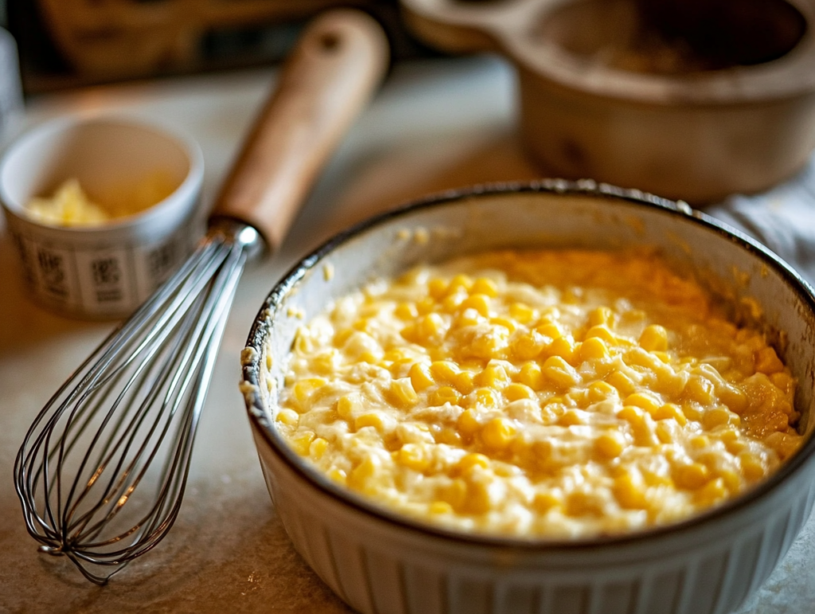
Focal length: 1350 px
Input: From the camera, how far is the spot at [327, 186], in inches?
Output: 23.3 inches.
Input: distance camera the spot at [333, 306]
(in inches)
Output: 17.7 inches.
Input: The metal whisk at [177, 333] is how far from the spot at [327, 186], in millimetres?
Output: 152 millimetres.
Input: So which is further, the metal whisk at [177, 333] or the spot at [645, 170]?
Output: The spot at [645, 170].
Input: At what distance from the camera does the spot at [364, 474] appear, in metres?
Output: 0.380 metres.
